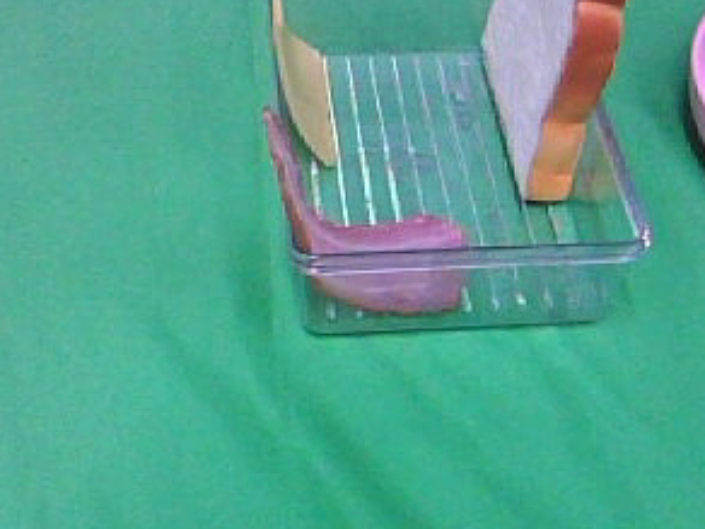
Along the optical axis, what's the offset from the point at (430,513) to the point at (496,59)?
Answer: By about 14.0 cm.
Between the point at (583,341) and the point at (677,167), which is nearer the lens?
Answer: The point at (583,341), by the look of it.
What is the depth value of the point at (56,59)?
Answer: Estimated at 56.0 cm.
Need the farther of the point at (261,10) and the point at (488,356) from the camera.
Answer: Probably the point at (261,10).
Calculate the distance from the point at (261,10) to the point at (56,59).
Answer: Close to 10.3 cm.
